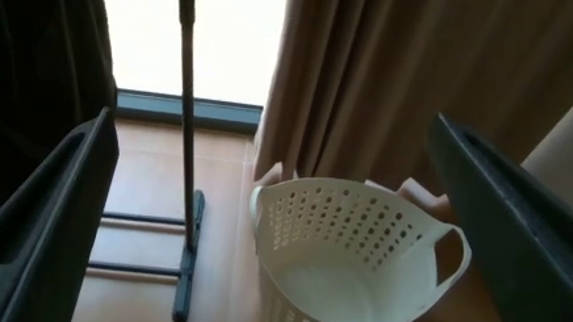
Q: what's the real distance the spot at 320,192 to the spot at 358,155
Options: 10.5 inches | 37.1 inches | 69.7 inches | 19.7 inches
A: 10.5 inches
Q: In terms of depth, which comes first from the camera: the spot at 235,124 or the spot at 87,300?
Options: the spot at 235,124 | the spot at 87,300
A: the spot at 87,300
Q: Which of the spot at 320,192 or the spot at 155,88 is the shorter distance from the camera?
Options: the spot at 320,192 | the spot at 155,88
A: the spot at 320,192
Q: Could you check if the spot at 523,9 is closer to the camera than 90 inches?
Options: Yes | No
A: Yes
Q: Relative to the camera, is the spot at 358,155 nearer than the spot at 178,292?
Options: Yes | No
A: No
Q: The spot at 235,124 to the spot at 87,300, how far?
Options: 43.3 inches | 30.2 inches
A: 30.2 inches
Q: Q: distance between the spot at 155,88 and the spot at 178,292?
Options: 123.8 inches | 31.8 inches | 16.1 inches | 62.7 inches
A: 31.8 inches
